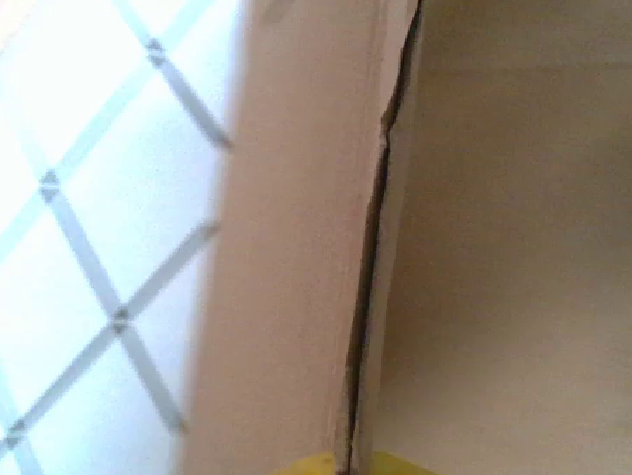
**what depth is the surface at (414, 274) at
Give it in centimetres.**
Looks like 20.8 centimetres.

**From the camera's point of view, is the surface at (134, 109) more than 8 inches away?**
Yes.

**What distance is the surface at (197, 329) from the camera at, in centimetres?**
It's 25.8 centimetres away.

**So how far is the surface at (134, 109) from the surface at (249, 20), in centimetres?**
I get 7.9 centimetres.

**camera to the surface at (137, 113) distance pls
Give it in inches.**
Somewhere near 11.8 inches.

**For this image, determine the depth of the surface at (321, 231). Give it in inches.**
9.3 inches from the camera.

